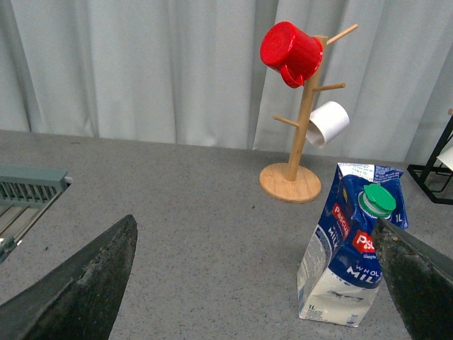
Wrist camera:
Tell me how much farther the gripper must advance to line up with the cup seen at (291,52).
0.350 m.
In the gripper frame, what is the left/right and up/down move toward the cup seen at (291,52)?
0.083 m right / 0.017 m up.
